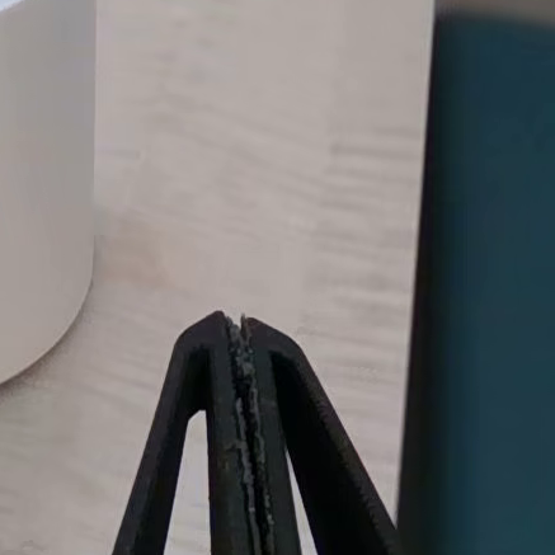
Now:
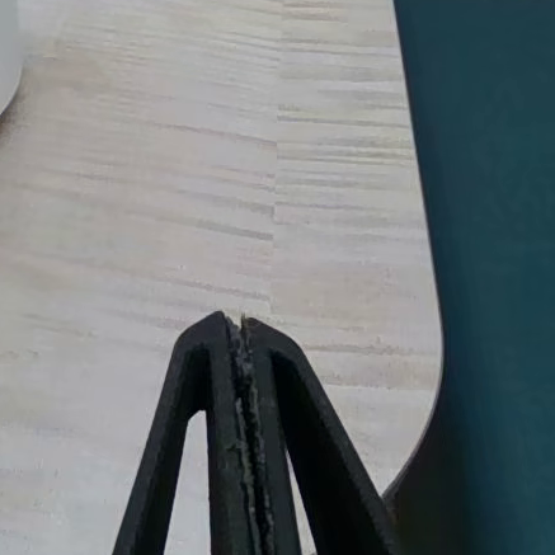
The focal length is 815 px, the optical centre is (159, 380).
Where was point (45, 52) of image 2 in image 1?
[112, 233]
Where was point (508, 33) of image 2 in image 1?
out of view
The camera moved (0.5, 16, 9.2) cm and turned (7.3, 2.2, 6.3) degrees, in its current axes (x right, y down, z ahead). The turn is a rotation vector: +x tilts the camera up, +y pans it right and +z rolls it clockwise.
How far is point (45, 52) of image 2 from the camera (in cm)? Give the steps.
Same point in image 1: (112, 233)
Lens distortion: small
Corrected for the turn = (112, 233) rotated by (-7.3, -2.2, -6.3) degrees = (71, 346)
Disparity in y = 346 − 52 = 294 px
Pixels from centre = 346 − 380 = -34 px
Depth = (focal length × move down − pixels from centre × move ahead) / disparity = (815 × 16 − (-34) × 9.2) / 294 = (13040 − (-312.8)) / 294 = 13352.8 / 294 = 45.4 cm
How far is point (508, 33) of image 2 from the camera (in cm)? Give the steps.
Same point in image 1: out of view, so can't triangulate
Estimated depth ≈ 110.6 cm
